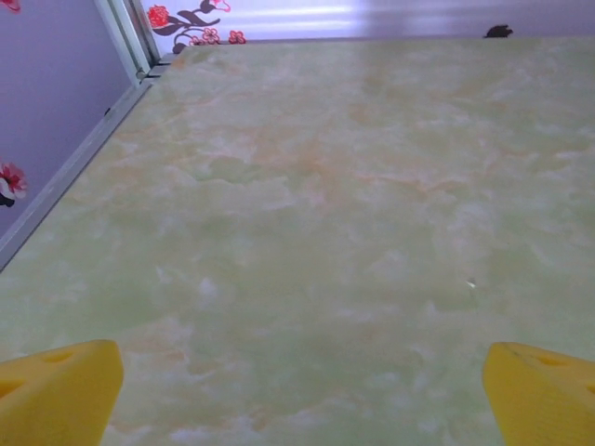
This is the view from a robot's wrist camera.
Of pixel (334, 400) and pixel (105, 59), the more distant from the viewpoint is pixel (105, 59).
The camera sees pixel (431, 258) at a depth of 7.8 in.
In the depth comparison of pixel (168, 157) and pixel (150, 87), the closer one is pixel (168, 157).
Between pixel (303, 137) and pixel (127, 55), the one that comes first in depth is pixel (303, 137).
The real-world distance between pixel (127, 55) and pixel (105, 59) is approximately 1.2 in.
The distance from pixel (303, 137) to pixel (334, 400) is 7.5 in.
